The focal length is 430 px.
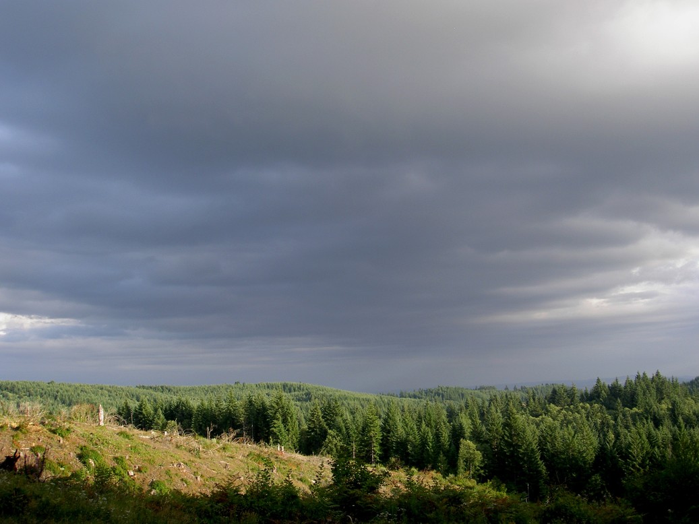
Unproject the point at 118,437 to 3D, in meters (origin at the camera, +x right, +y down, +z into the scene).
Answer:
(-14.55, 11.08, 26.95)

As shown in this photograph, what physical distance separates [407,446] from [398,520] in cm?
6580

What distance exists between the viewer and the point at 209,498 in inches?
688

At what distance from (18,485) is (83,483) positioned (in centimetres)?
347

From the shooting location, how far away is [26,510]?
12.4 m

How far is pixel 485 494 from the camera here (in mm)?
19062

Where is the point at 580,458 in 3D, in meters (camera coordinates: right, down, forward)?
(32.25, 27.49, 59.75)

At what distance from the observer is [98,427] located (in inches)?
1084

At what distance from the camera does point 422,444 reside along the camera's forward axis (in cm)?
7519

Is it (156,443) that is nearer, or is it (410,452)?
(156,443)

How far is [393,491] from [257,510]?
5.95 m

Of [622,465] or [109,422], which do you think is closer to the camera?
[109,422]

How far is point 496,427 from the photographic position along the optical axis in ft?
248

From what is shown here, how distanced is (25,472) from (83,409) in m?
15.9

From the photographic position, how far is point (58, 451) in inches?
846

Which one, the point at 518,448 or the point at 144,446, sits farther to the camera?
the point at 518,448

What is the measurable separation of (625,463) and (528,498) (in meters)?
13.6

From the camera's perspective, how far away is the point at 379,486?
661 inches

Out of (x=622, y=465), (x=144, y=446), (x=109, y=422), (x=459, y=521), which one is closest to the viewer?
(x=459, y=521)

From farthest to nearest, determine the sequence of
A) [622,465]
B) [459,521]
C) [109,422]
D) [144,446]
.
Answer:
[622,465] → [109,422] → [144,446] → [459,521]

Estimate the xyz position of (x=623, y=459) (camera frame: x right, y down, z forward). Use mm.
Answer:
(38063, 27423, 59406)

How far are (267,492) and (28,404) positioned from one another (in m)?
16.5

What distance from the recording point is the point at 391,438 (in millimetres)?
79062
